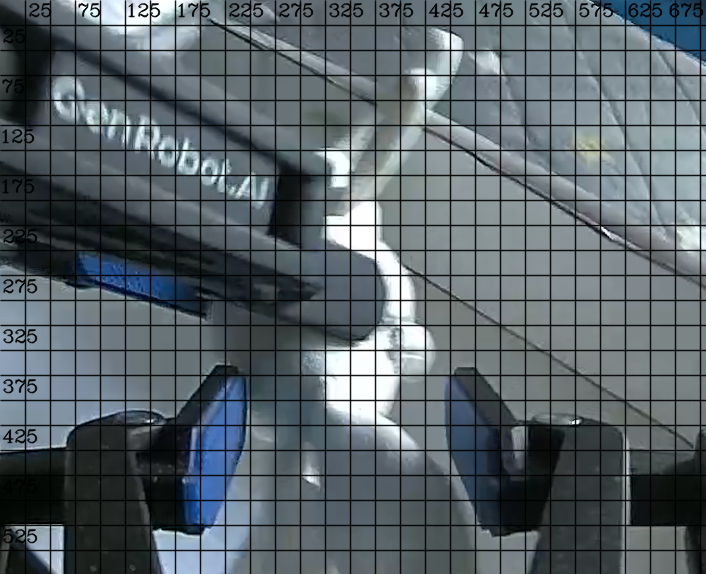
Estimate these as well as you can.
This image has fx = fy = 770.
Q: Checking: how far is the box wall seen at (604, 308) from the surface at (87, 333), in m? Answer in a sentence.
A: Taking depth into account, the box wall seen at (604, 308) and the surface at (87, 333) are 0.186 meters apart.
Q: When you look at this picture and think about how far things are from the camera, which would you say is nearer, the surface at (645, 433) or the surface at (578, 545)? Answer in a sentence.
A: Of the surface at (645, 433) and the surface at (578, 545), the camera is closer to the surface at (578, 545).
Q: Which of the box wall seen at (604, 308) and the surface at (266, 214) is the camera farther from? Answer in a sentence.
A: Measured from the camera, the farther of the box wall seen at (604, 308) and the surface at (266, 214) is the box wall seen at (604, 308).
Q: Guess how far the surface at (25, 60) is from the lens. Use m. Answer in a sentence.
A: The image puts the surface at (25, 60) at a depth of 0.060 meters.
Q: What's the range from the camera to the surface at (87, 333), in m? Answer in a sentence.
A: In this image, the depth of the surface at (87, 333) is roughly 0.276 meters.
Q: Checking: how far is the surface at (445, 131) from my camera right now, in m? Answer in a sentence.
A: Seen from the camera, the surface at (445, 131) lies at a depth of 0.265 meters.
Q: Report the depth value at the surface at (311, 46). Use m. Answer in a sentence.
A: In camera coordinates, the surface at (311, 46) has a depth of 0.422 meters.
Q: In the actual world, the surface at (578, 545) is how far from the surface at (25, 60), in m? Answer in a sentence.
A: Taking depth into account, the surface at (578, 545) and the surface at (25, 60) are 0.067 meters apart.
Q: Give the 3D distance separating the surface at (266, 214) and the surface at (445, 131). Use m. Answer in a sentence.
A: The surface at (445, 131) lies at a distance from the surface at (266, 214) of about 0.184 meters.
